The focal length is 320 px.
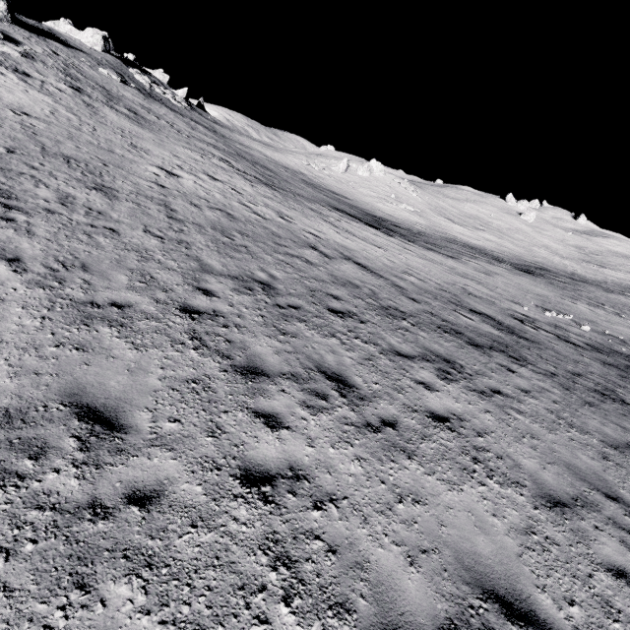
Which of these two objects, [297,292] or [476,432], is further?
[297,292]

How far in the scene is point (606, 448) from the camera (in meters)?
7.66

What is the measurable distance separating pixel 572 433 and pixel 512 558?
494 centimetres

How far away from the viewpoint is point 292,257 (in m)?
12.2

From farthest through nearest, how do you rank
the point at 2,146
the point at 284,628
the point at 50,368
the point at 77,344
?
the point at 2,146, the point at 77,344, the point at 50,368, the point at 284,628

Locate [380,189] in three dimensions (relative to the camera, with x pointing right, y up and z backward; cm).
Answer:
(1122, 2152, -5400)

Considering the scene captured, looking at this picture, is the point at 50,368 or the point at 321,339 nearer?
the point at 50,368

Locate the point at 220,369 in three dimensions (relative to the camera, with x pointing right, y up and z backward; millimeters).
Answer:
(-1736, -999, -5758)

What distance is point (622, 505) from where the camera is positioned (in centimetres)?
605

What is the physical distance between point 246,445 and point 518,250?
60523 mm

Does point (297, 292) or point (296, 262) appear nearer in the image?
point (297, 292)

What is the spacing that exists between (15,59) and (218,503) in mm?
34587

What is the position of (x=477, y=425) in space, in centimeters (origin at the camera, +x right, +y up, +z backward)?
(351, -238, -678)

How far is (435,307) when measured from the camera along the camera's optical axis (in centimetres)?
1280

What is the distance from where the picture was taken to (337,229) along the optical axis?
64.2ft

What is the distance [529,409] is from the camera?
8.10m

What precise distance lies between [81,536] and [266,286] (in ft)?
22.7

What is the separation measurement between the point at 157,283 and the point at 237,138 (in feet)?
164

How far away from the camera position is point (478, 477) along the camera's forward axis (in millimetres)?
5480

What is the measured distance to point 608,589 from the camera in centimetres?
444

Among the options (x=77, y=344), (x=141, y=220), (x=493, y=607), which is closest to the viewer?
(x=493, y=607)

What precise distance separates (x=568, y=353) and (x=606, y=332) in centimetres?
907

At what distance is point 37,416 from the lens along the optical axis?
3.99 meters
